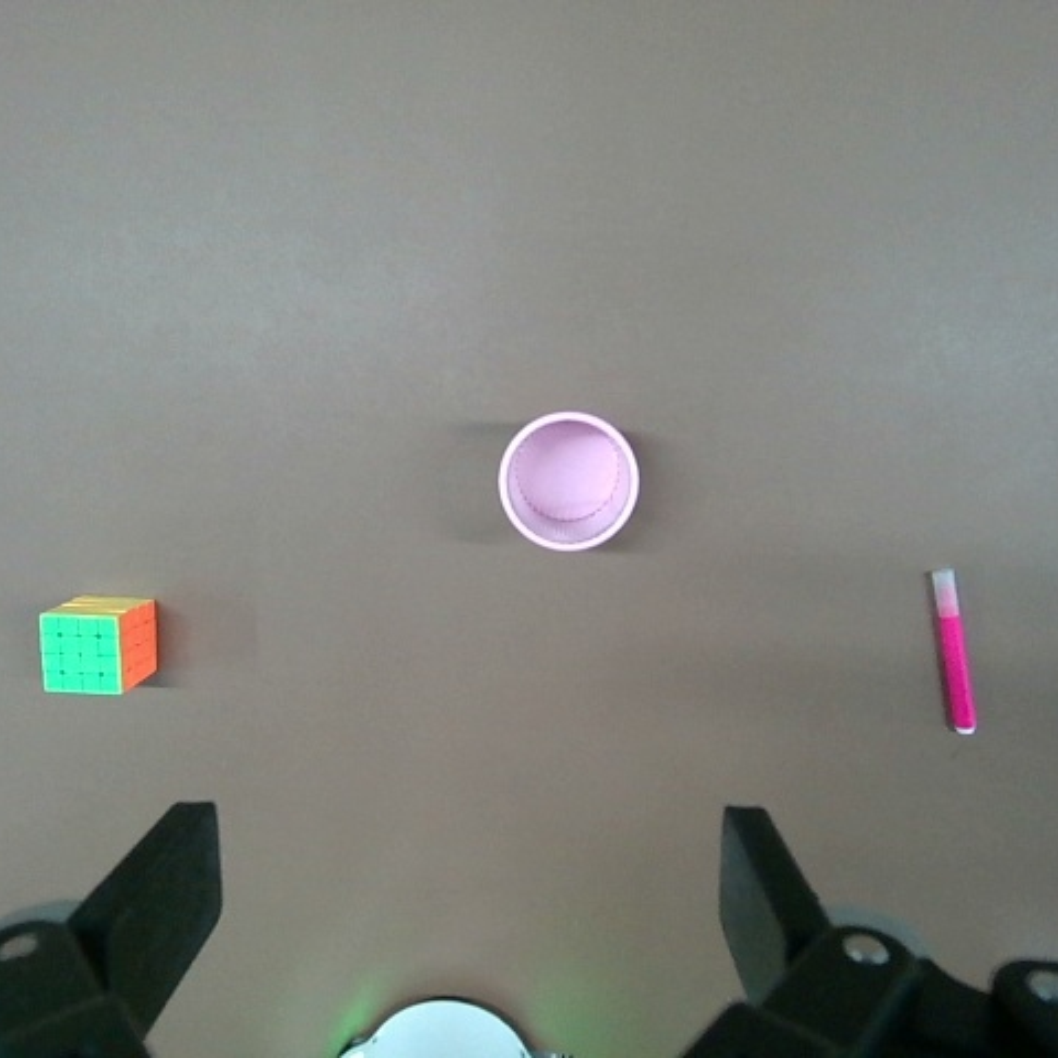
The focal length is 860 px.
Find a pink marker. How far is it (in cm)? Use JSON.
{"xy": [946, 594], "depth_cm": 64.8}
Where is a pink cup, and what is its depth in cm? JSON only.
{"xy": [569, 474], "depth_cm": 64.7}
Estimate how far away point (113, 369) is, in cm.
65.1
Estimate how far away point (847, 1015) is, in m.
0.09
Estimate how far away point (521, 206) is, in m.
0.62
